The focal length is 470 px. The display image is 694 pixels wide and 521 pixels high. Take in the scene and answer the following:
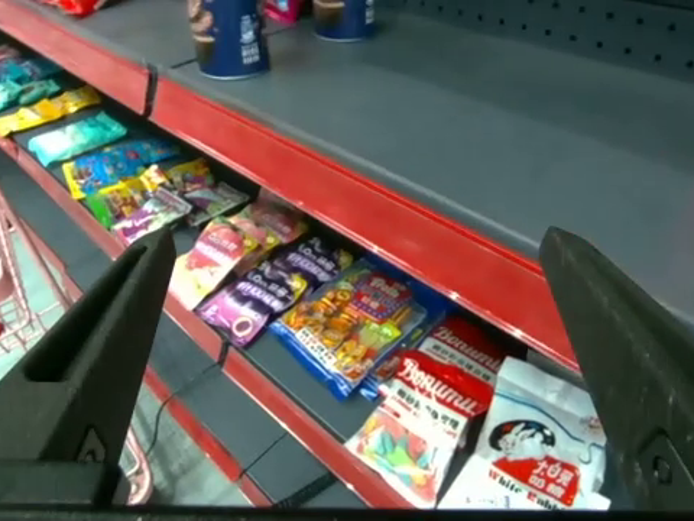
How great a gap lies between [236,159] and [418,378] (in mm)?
389

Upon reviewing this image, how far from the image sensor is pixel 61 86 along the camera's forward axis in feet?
4.385

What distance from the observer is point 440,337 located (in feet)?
2.324

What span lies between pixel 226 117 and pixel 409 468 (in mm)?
443

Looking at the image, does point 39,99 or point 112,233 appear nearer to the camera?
point 112,233

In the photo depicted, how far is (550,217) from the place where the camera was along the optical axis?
0.894 feet

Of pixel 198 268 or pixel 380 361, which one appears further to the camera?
pixel 198 268

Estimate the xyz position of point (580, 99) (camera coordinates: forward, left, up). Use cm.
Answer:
(40.7, -19.2, 13.3)

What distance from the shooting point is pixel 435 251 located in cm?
27.4

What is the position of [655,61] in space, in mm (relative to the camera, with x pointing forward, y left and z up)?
(439, -271, 176)

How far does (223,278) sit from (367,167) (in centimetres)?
54.2

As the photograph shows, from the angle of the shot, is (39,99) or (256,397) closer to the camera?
(256,397)

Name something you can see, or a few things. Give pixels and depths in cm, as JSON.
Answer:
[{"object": "grey shelf", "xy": [464, 130], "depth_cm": 34.9}]

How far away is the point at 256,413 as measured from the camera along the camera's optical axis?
105.4 centimetres

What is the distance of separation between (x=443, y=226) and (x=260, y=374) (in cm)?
47.7

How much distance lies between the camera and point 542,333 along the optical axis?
24.5cm

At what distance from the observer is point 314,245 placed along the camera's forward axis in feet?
2.801

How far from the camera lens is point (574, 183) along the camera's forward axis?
30.4cm
